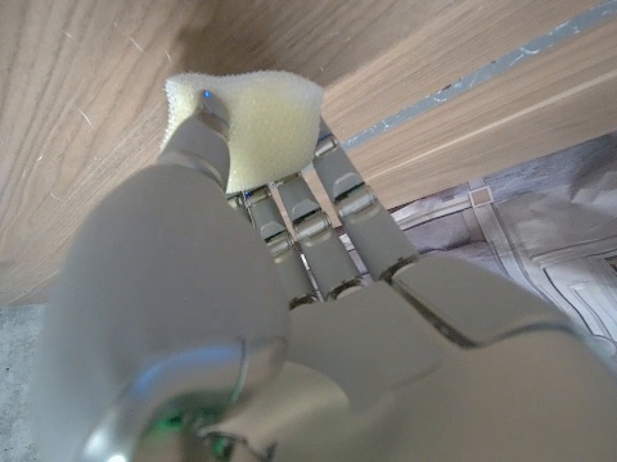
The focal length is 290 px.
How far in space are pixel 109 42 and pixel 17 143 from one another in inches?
4.39

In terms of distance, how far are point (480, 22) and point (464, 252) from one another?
13.41 inches

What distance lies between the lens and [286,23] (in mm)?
145

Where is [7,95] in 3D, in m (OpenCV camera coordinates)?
(-0.163, -0.067, 0.140)

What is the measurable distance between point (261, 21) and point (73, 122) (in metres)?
0.13

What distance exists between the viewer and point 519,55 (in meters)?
0.21

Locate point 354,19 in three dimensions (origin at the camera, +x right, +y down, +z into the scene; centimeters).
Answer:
(2.2, -10.0, 15.3)

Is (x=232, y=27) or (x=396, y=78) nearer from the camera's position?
(x=232, y=27)

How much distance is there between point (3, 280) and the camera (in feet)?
1.49

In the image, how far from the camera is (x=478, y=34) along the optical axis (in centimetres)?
18.4

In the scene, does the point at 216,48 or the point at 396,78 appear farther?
the point at 396,78

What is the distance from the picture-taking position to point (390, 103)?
0.23m

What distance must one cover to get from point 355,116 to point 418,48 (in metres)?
0.06

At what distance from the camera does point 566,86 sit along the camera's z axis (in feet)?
0.86

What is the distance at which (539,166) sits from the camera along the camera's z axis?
44.1 centimetres

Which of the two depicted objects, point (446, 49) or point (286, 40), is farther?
point (446, 49)

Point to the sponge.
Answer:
(248,116)

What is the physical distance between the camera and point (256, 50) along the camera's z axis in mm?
155
